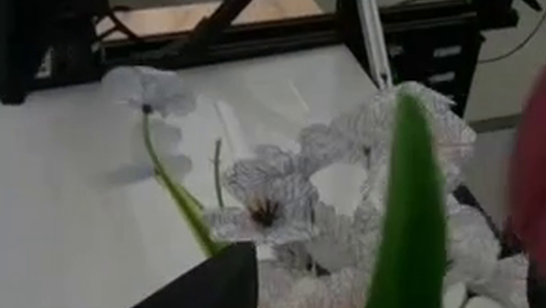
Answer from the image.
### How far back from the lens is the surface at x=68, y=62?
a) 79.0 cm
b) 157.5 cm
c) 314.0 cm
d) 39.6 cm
a

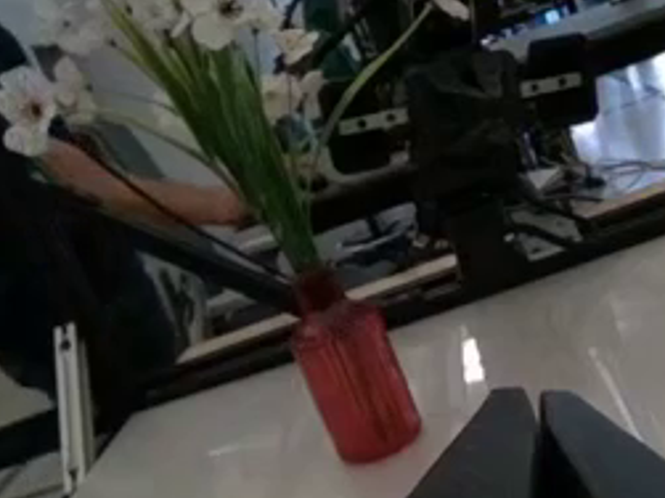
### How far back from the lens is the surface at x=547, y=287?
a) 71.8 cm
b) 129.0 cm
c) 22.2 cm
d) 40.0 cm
a

